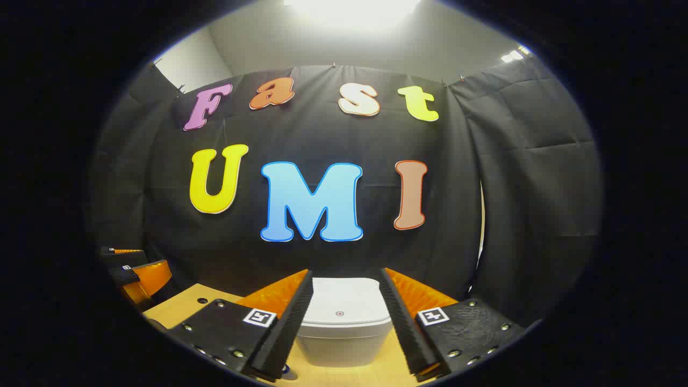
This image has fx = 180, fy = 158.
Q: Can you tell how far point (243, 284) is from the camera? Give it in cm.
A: around 54.0 cm
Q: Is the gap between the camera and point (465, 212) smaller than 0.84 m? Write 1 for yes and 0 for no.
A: 1
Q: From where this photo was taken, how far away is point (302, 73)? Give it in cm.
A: around 62.4 cm
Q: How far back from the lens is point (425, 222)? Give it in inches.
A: around 25.4 in
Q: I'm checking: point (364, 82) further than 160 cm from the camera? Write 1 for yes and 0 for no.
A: 0
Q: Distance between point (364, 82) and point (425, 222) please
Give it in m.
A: around 0.795 m
